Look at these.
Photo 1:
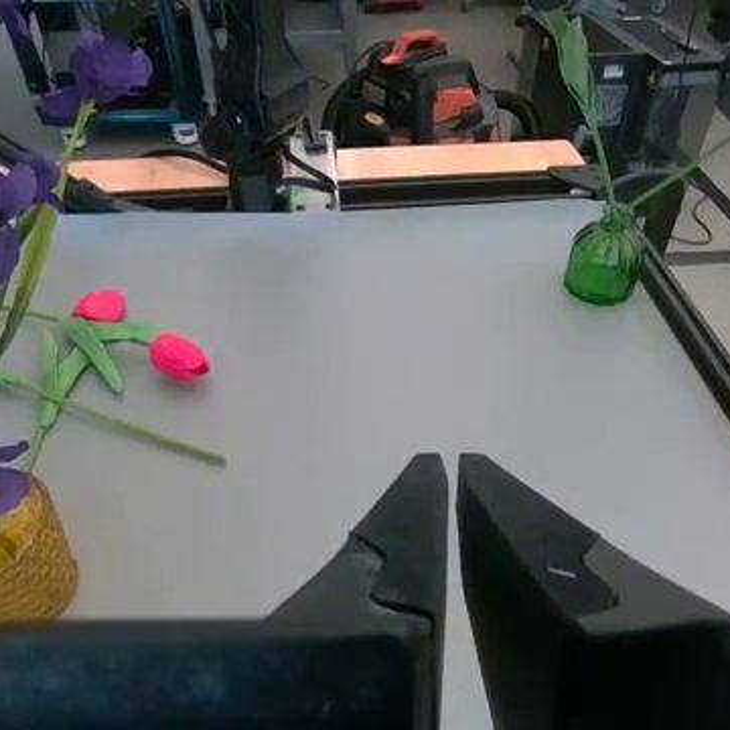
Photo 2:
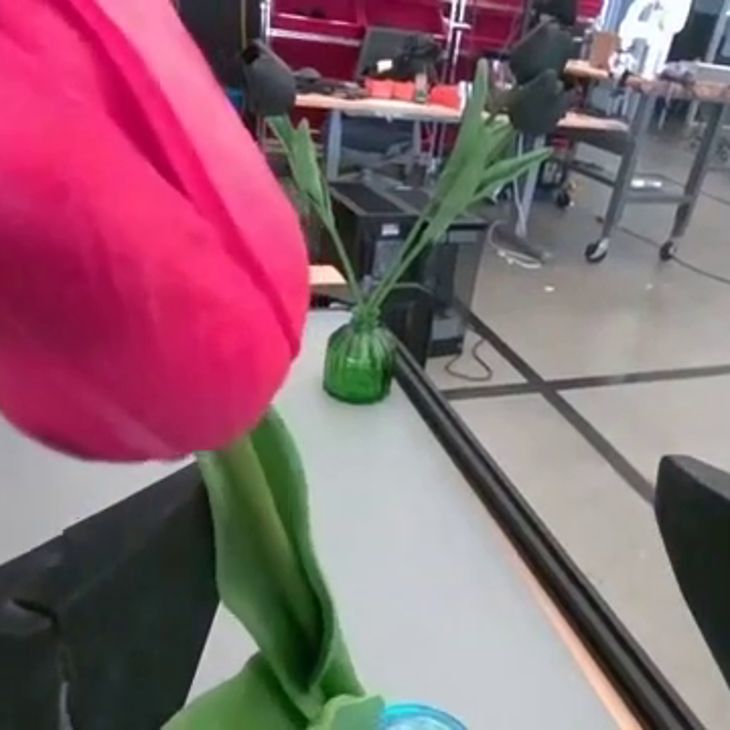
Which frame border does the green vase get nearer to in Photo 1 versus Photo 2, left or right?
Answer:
Right.
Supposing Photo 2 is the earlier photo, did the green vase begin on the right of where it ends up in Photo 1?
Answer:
No.
